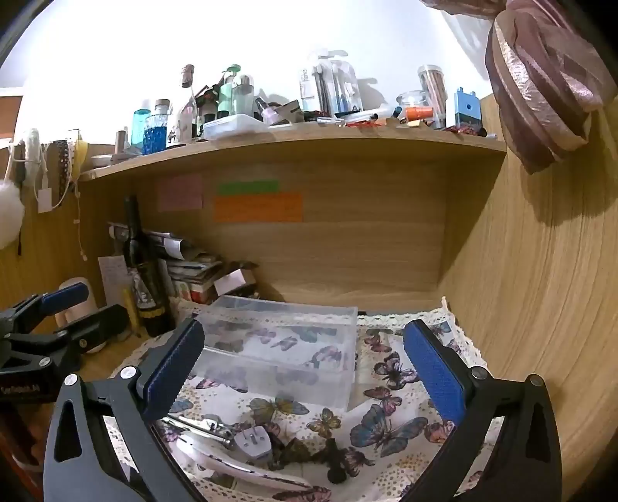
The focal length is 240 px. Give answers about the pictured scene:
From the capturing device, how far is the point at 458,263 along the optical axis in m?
0.39

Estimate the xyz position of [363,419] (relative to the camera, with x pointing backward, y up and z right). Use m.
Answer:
(-0.246, -0.209, 0.078)

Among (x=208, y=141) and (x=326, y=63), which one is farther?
(x=326, y=63)

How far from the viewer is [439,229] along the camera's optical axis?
463 mm

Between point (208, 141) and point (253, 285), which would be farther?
point (253, 285)

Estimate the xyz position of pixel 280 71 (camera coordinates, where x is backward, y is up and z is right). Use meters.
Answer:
(-0.429, 0.426, -0.052)

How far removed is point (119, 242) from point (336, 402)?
22.30 inches

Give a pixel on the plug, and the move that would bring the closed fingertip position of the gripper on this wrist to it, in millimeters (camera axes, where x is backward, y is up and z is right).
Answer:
[252, 443], offset (-64, -164, -55)

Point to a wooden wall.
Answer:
[540, 308]

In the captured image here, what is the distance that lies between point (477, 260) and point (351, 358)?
0.876ft

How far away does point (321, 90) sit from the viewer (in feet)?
1.26

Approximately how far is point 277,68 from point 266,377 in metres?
0.61

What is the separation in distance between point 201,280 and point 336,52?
0.56 meters

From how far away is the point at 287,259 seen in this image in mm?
535

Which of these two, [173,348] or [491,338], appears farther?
[491,338]

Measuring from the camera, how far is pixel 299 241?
0.52 m

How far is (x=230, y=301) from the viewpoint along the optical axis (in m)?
0.45

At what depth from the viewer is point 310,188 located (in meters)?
0.48

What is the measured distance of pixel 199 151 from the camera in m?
0.28
